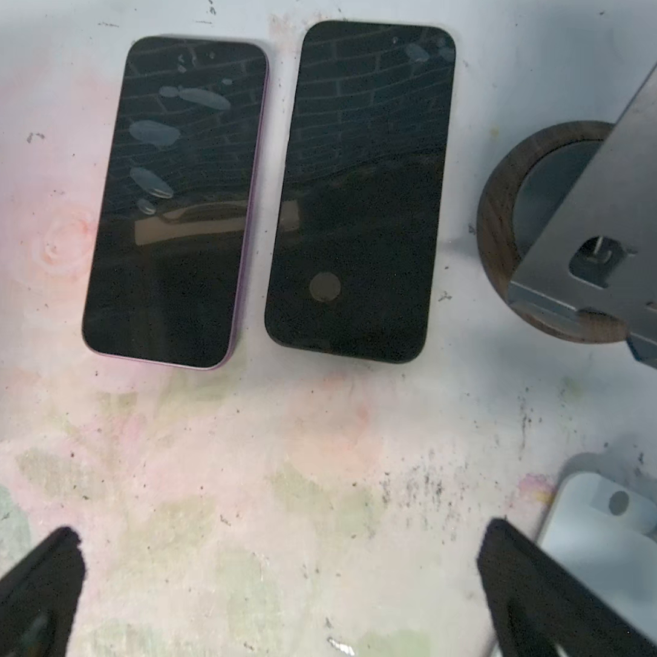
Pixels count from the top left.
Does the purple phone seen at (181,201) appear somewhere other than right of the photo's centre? yes
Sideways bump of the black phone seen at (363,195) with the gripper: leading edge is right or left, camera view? right
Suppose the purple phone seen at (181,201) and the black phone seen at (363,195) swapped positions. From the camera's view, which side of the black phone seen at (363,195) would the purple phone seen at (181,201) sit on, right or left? right
